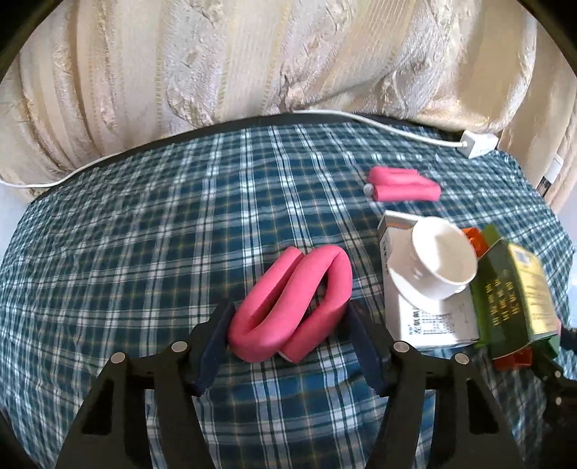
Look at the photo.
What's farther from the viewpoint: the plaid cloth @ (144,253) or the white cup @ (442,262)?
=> The plaid cloth
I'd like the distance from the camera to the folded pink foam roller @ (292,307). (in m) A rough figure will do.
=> 0.10 m
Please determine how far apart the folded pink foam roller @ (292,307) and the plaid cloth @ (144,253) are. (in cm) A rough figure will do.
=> 14 cm
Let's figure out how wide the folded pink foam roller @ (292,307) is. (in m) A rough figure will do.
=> 0.05 m
